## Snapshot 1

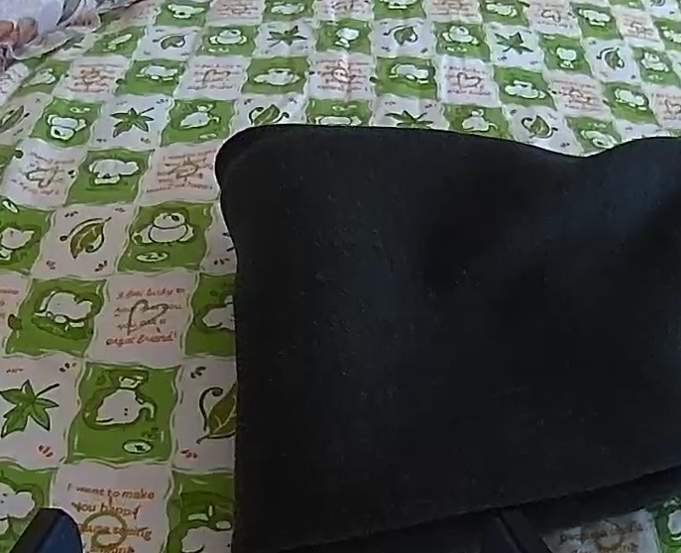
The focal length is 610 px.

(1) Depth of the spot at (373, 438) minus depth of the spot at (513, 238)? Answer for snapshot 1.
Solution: -4.7 centimeters
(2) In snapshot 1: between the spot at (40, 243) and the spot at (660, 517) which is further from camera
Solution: the spot at (40, 243)
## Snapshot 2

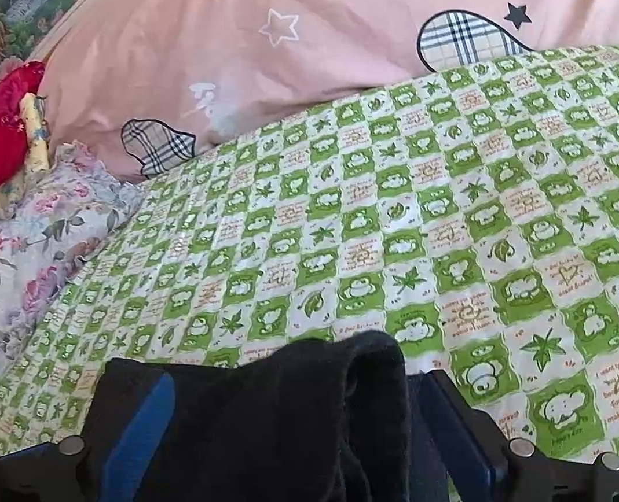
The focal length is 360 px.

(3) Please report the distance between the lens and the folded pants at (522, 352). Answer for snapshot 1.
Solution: 16.7 centimeters
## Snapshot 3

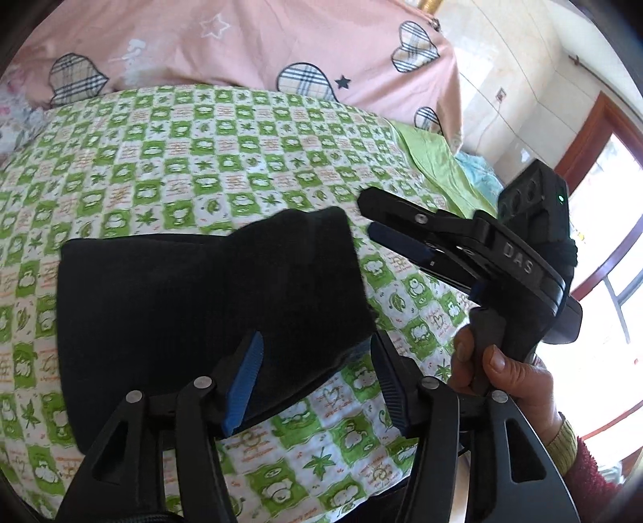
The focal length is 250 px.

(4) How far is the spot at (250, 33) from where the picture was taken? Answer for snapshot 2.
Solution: 45.5 centimeters
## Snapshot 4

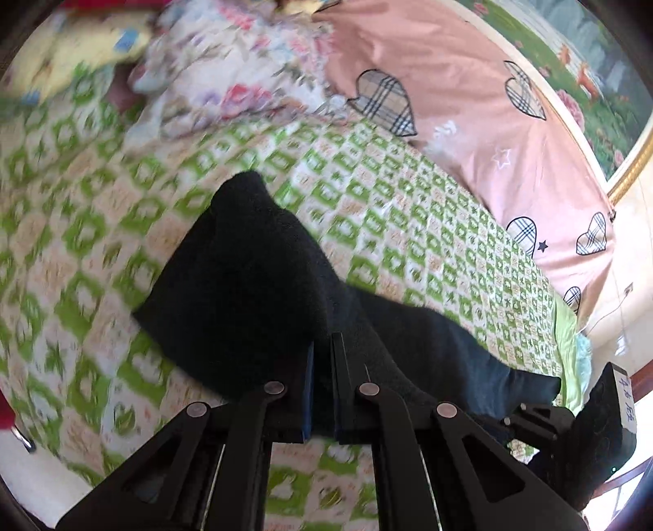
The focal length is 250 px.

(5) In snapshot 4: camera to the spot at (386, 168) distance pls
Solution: 43.5 centimeters
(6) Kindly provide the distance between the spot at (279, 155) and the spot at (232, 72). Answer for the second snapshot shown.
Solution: 16.6 centimeters
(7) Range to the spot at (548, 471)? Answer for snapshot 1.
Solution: 14.3 centimeters
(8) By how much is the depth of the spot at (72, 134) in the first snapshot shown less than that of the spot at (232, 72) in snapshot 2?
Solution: 16.6 centimeters
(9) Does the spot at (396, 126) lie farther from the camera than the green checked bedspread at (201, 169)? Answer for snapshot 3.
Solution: yes
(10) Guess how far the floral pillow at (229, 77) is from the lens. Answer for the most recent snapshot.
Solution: 24.6 centimeters
